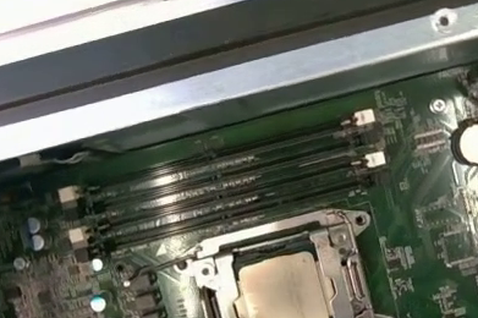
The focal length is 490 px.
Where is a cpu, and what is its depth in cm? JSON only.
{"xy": [281, 294], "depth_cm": 24.5}
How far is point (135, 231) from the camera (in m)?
0.25
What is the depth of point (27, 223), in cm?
25.1
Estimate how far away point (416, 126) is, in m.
0.25
